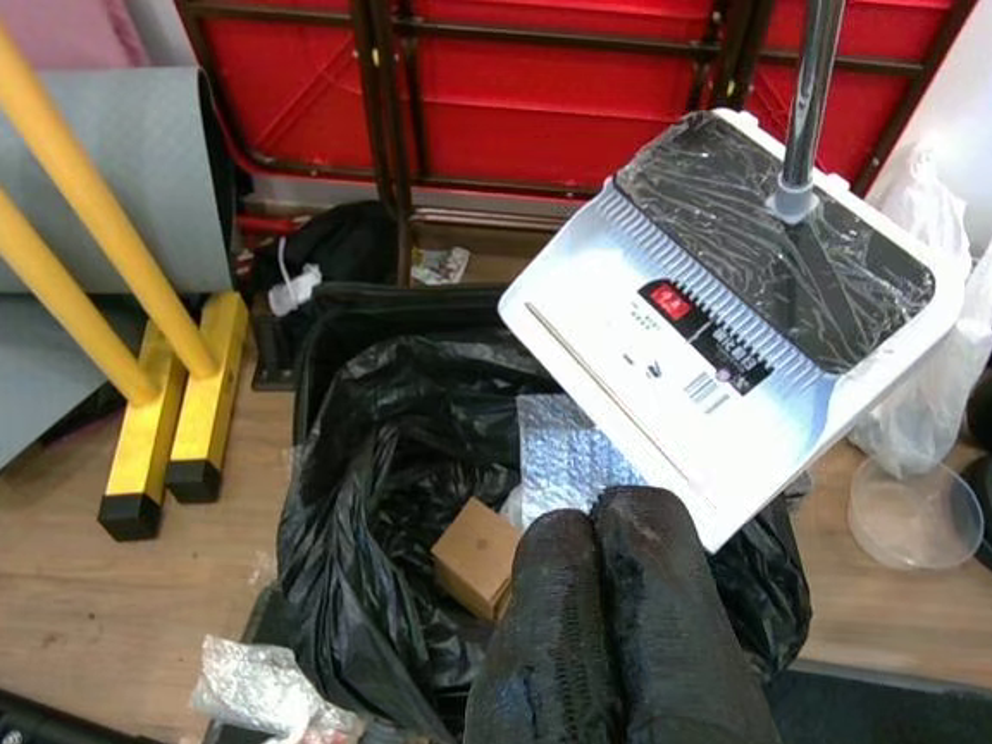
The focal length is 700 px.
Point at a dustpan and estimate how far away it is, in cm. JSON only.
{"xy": [741, 329], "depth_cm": 52.8}
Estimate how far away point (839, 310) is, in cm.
46.4
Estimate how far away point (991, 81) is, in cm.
90.0
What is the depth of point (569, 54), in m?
0.813
